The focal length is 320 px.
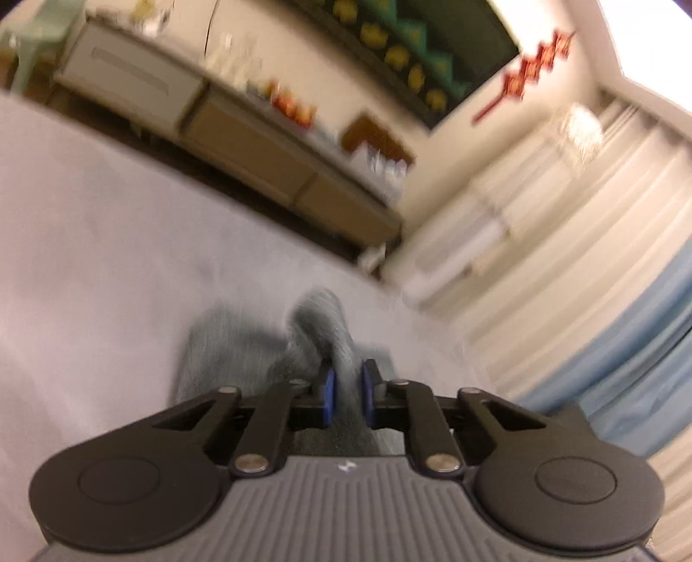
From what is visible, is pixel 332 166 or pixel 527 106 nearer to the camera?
pixel 332 166

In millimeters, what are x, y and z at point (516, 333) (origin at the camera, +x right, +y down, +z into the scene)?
(983, 218, 1705)

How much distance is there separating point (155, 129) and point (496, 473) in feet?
4.49

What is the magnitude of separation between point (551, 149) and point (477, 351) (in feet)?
4.28

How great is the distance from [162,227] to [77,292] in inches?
5.12

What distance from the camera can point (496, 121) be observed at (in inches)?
65.56

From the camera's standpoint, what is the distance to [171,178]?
0.34 meters

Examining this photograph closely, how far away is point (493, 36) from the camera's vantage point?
1177 mm

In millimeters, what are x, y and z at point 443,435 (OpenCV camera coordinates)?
(23, 34, 71)

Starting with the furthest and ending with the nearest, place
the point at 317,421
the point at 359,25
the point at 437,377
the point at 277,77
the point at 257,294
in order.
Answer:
the point at 277,77
the point at 359,25
the point at 437,377
the point at 257,294
the point at 317,421

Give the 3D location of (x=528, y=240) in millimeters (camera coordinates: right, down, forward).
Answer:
(1122, -350, 1767)

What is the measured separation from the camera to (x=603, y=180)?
144.0 centimetres

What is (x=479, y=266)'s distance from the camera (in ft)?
6.22

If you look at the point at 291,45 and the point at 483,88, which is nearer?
the point at 291,45

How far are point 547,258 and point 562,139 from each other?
0.73 m

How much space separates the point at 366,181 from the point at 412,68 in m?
0.66

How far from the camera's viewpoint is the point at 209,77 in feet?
2.98

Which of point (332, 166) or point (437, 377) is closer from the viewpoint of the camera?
point (437, 377)

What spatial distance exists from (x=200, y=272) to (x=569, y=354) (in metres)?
1.82

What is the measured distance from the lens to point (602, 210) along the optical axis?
144.4cm

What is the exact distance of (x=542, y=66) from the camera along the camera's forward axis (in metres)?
1.36

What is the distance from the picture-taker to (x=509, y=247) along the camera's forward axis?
1840 mm

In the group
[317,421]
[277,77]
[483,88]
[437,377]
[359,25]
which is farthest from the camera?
[483,88]
